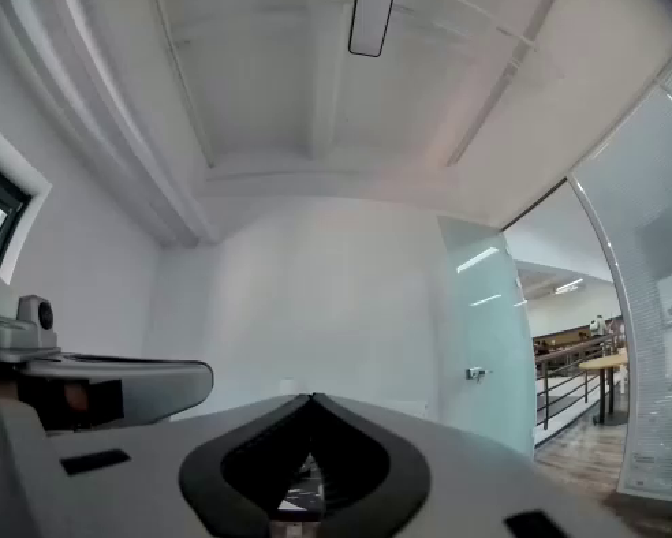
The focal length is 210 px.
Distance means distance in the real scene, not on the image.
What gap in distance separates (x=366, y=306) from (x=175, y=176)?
1477mm

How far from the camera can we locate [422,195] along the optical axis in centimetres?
231.9

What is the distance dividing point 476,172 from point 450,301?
5.837 feet

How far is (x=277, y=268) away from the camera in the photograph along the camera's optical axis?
4.932ft

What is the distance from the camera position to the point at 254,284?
142.7 centimetres

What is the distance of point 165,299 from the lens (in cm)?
128.1

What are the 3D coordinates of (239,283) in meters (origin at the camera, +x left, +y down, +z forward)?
(0.707, 0.095, 1.417)

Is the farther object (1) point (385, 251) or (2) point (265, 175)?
(2) point (265, 175)

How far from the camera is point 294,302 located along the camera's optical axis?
55.53 inches

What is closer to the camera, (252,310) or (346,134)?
(252,310)

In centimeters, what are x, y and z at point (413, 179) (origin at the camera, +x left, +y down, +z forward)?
(-93.7, -109.2, 239.4)

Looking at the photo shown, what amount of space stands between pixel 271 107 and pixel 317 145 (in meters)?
0.626

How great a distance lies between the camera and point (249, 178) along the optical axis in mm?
2038

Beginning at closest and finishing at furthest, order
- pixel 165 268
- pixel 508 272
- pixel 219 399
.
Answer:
pixel 219 399
pixel 165 268
pixel 508 272

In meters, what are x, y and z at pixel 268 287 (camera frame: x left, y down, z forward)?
(0.487, 0.128, 1.431)

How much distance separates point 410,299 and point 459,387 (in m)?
0.778

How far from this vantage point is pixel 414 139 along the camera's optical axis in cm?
230.2

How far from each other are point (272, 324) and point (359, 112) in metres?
2.270

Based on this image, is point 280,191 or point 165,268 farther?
point 280,191

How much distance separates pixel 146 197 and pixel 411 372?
212.4cm

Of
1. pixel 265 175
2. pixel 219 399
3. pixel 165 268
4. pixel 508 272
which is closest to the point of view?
pixel 219 399

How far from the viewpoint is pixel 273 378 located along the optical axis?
46.35 inches

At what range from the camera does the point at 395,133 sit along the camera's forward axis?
2.221 metres
